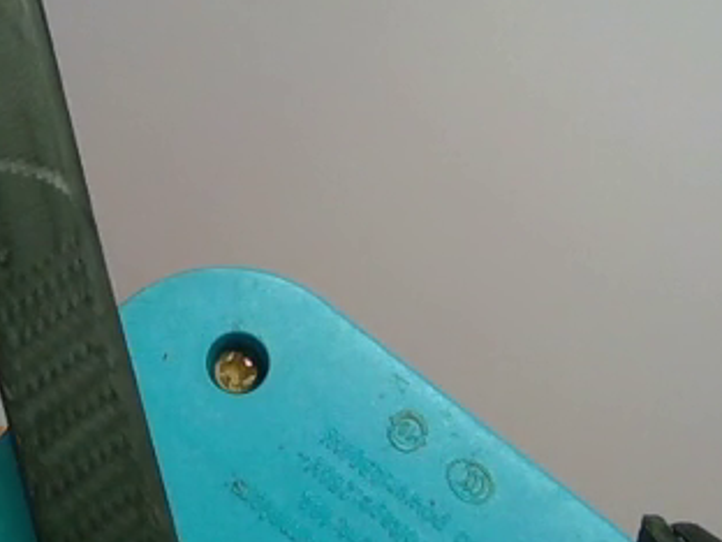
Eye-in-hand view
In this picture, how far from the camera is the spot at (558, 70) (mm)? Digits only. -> 595
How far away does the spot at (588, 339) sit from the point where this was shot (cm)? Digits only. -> 60.7
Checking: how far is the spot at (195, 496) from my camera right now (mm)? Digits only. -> 81
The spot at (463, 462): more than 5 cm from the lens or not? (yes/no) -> yes
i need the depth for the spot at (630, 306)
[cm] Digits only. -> 60.1
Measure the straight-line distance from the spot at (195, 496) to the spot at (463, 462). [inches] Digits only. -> 1.0
